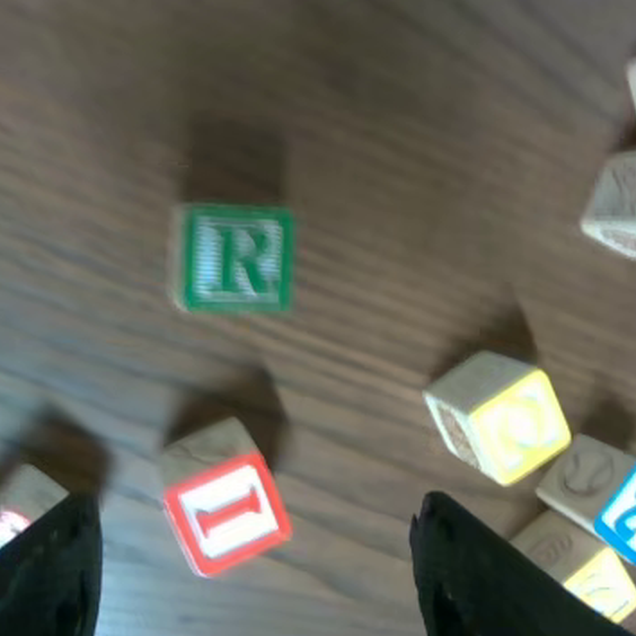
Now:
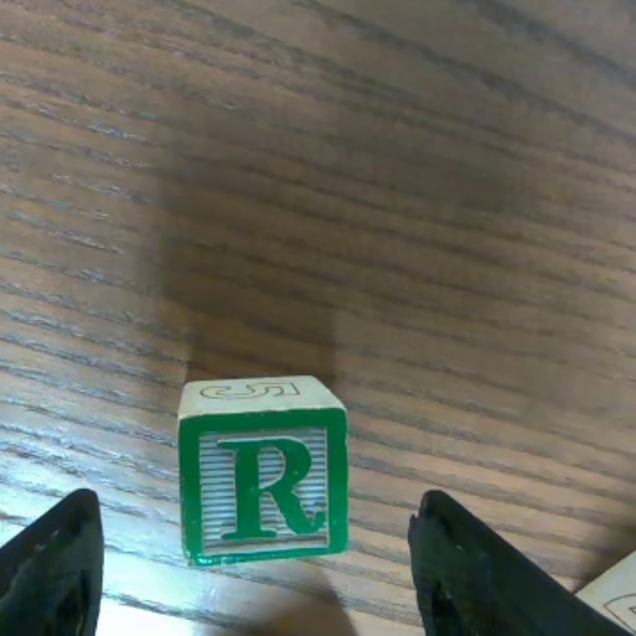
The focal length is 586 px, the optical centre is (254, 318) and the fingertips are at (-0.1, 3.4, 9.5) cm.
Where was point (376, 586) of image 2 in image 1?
[297, 370]
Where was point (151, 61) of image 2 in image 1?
out of view
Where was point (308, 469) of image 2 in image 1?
[269, 248]
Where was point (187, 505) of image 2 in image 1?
[189, 267]
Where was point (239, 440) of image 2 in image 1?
[225, 225]
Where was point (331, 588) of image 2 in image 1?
[264, 369]
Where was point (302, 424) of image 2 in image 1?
[266, 219]
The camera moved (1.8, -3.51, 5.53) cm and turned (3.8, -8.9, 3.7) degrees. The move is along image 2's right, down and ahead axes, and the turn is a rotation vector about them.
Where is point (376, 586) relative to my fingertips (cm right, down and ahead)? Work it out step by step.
Same point in image 1: (297, 370)
Lens distortion: small
Corrected for the turn = (297, 370) rotated by (-3.8, 8.9, -3.7) degrees = (396, 405)
Disparity in y = 405 - 586 = -181 px
Pixels from centre = 405 - 318 = 87 px
Depth = (focal length * move down - pixels from centre * move ahead) / disparity = (586 * (-3.51) - 87 * 5.53) / (-181) = (-2056.86 - 481.11) / (-181) = -2537.97 / (-181) = 14.0 cm
Right of the camera = (x - centre x) * depth / focal length = (376 - 254) * 14.0 / 586 = 2.9 cm
Down from the camera = (y - centre y) * depth / focal length = (586 - 318) * 14.0 / 586 = 6.4 cm
From the fingertips = (right, down, depth) - fingertips = (2.9, 6.4, 14.0) - (-0.1, 3.4, 9.5) = (3.0, 3.0, 4.5) cm
Would closing now pinch that exact spot? no
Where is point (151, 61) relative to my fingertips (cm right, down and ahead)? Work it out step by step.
Same point in image 1: out of view, so can't triangulate
Estimated depth: about 12.5 cm
Right of the camera = (x - centre x) * depth / focal length = (151 - 254) * 12.5 / 586 = -2.2 cm
Down from the camera = (y - centre y) * depth / focal length = (61 - 318) * 12.5 / 586 = -5.5 cm
From the fingertips = (right, down, depth) - fingertips = (-2.2, -5.5, 12.5) - (-0.1, 3.4, 9.5) = (-2.1, -8.9, 3.0) cm
Would closing now pinch that exact spot? no
